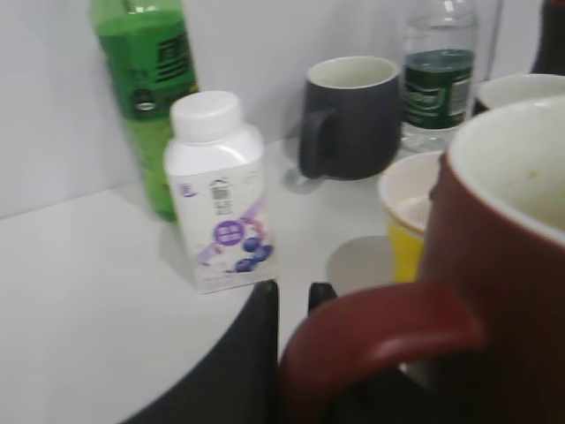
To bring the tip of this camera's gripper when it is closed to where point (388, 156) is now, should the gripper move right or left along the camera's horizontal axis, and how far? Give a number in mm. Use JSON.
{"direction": "right", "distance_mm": 79}

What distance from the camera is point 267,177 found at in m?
0.38

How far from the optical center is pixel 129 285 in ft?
0.97

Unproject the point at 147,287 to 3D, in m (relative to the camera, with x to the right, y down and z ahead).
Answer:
(-0.090, 0.060, 0.292)

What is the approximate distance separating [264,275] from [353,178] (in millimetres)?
122

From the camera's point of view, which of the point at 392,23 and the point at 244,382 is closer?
the point at 244,382

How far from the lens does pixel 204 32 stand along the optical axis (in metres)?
0.35

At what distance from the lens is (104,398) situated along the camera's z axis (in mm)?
229

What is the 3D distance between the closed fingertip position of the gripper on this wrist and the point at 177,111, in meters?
0.15

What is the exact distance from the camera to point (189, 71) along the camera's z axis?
0.30m

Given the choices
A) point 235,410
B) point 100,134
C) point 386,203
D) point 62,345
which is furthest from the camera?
point 100,134

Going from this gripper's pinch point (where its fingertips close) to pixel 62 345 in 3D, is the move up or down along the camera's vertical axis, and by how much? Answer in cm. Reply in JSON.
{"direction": "down", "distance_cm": 5.2}

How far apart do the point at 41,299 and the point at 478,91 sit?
30.8 cm

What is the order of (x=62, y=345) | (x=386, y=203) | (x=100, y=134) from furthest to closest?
(x=100, y=134), (x=62, y=345), (x=386, y=203)

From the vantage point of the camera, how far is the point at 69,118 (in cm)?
35.5

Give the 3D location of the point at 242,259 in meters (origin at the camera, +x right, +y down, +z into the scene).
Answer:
(-0.025, 0.038, 0.271)

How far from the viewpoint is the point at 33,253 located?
1.091 ft

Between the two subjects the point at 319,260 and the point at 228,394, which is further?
the point at 319,260

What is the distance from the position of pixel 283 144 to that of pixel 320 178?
72 mm

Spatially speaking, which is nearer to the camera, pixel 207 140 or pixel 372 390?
pixel 372 390

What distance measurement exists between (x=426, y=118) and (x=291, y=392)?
0.29 m

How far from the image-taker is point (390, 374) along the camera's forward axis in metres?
0.07

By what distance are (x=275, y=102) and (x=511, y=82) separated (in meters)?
0.20

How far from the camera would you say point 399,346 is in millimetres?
63

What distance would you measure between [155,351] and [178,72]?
0.575 ft

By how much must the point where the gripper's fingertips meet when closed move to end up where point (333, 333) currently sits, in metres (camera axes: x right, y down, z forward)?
(0.005, -0.013, -0.049)

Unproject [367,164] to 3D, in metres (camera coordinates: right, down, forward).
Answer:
(0.066, -0.026, 0.337)
